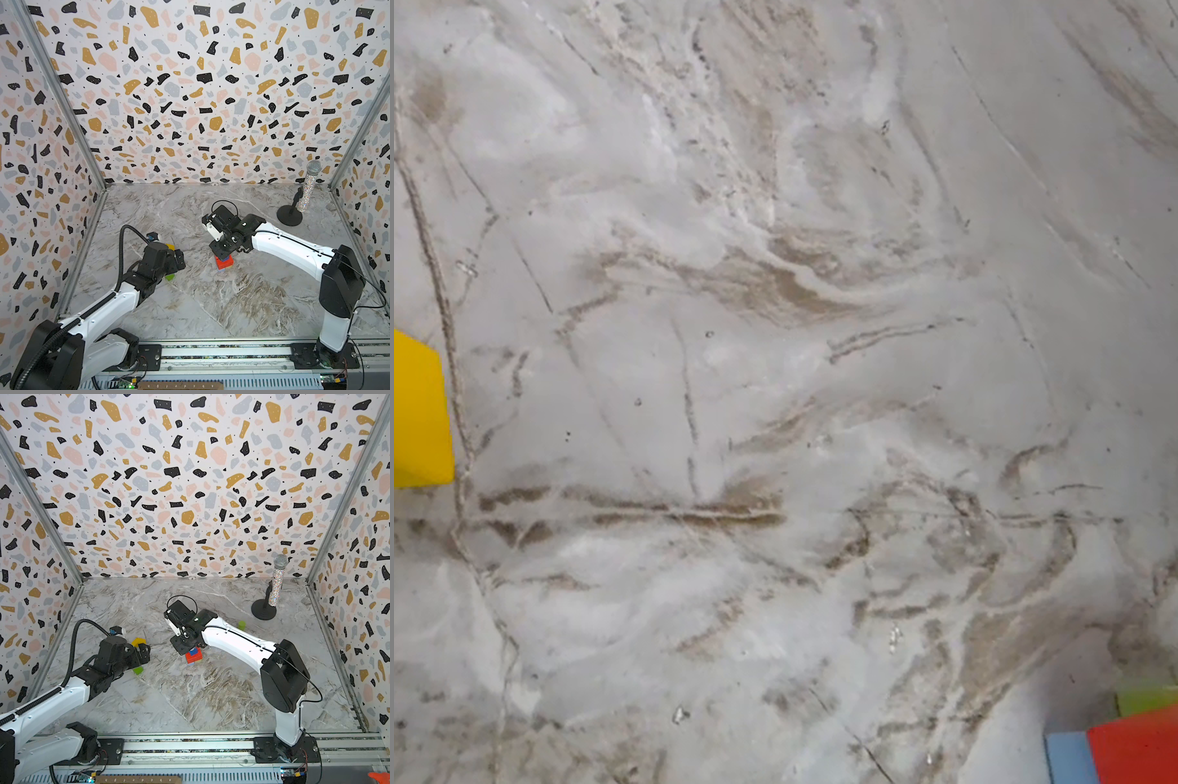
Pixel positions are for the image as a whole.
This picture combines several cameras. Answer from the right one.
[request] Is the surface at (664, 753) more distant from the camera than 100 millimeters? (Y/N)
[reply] Y
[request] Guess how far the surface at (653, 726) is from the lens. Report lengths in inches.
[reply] ~7.4 inches
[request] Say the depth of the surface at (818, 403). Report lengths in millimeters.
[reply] ~244 millimeters
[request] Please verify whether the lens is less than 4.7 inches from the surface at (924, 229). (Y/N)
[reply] N
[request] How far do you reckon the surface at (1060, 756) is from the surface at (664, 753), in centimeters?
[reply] ~11.1 centimeters
